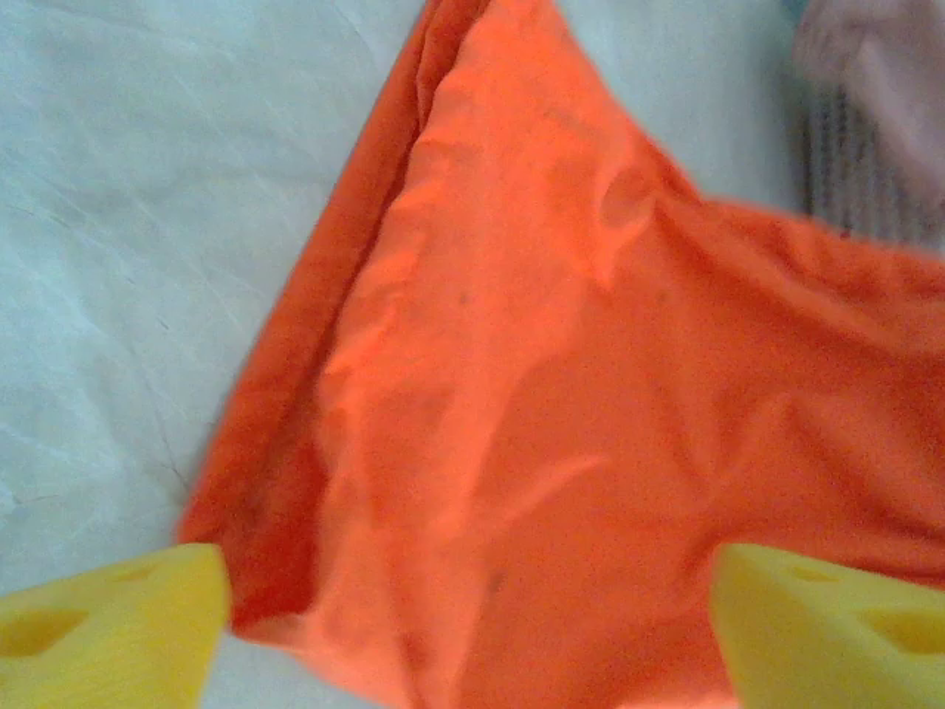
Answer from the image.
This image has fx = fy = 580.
Distance from the jaw tips to the orange cloth at [542, 375] along the approach axis? Give it in centimeters. Just the number.
Answer:
17.3
hmm, the orange cloth at [542, 375]... left of my hand or right?
Answer:
right
